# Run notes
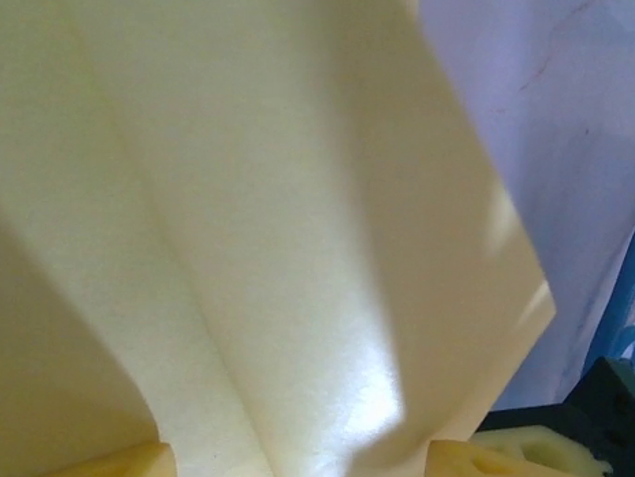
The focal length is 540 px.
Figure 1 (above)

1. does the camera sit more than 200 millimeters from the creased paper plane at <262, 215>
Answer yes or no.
No.
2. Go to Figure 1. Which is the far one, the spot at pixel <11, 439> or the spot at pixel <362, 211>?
spot at pixel <362, 211>
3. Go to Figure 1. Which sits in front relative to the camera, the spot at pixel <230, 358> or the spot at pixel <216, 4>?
spot at pixel <216, 4>
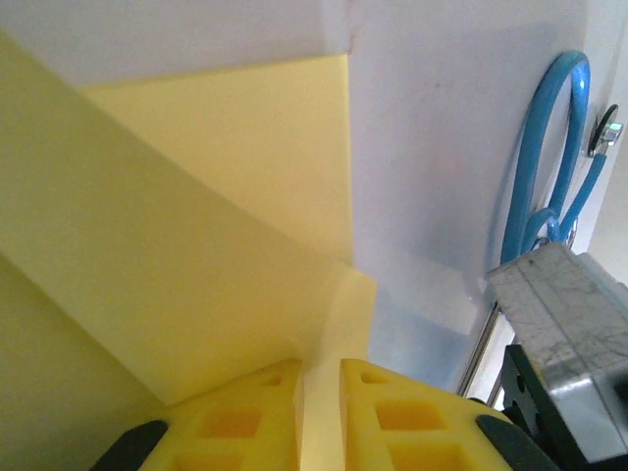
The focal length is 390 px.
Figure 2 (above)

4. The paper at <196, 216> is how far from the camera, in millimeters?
66
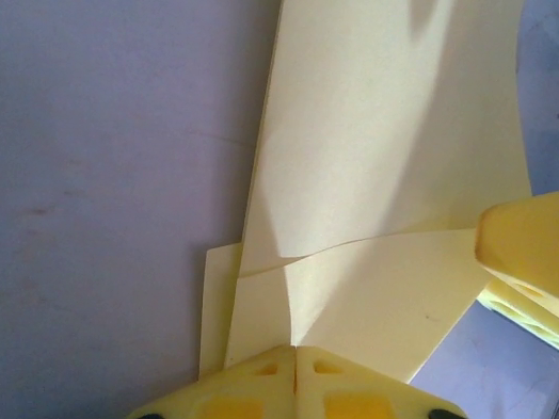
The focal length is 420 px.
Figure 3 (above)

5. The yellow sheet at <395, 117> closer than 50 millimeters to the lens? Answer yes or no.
No.
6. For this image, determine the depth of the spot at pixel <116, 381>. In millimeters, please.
69
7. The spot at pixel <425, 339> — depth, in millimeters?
119
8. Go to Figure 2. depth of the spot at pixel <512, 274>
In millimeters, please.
108
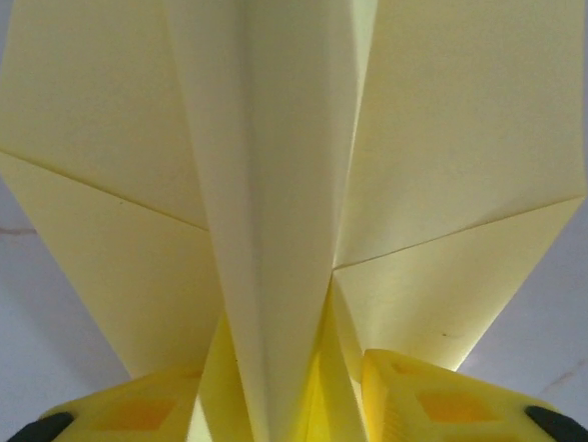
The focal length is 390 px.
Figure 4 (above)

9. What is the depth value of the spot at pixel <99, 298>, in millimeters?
85
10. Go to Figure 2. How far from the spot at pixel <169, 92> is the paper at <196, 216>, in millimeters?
20
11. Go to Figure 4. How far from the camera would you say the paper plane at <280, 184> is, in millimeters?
73
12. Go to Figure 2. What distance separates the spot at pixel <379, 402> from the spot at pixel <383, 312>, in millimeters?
63
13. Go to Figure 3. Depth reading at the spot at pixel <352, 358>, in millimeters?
103
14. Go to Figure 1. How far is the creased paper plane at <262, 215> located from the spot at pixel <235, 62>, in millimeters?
23
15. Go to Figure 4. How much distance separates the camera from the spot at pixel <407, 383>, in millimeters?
72
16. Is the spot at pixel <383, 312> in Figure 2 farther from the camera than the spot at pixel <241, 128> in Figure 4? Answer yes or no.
Yes.
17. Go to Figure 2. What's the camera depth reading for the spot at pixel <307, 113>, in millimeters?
81
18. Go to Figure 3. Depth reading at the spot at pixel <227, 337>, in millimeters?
81
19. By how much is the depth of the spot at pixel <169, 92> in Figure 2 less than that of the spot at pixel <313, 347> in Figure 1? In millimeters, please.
42
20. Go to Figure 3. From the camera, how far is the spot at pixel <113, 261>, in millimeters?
66
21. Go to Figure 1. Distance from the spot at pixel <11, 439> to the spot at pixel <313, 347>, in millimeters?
52
